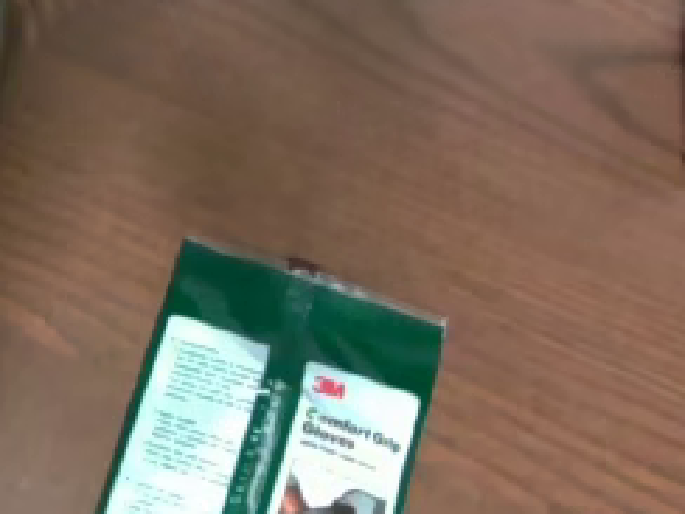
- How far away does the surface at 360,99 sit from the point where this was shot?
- 19.7 inches
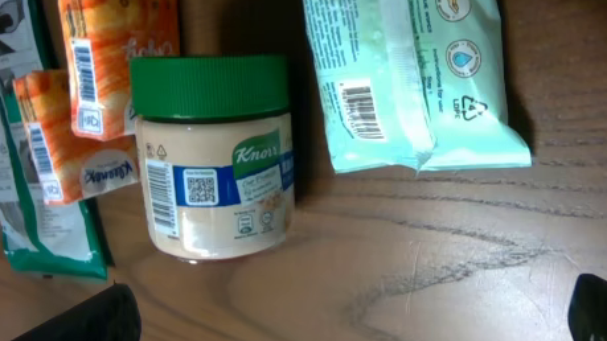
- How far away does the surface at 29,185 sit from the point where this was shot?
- 14.0 inches
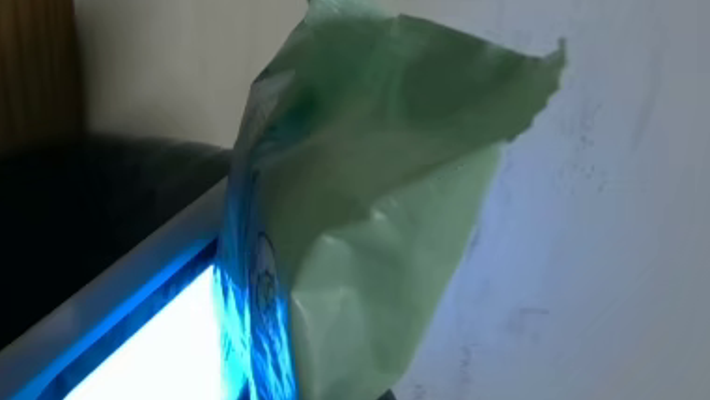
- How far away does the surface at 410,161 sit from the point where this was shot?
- 2.8 inches
